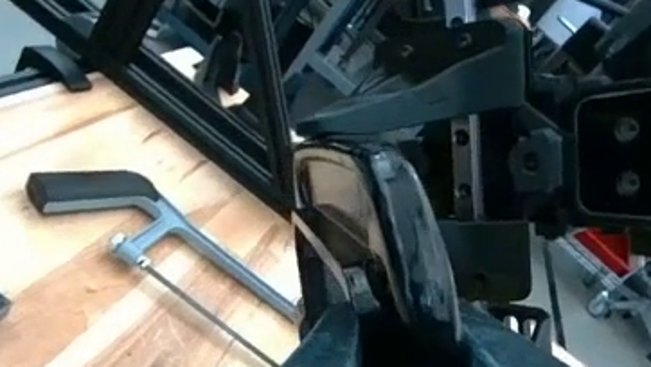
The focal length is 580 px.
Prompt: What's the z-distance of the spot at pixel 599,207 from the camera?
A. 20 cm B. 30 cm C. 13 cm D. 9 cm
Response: A.

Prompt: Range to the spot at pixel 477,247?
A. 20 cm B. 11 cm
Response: A.

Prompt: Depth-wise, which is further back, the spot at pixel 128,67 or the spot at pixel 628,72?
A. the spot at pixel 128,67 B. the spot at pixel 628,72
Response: A.

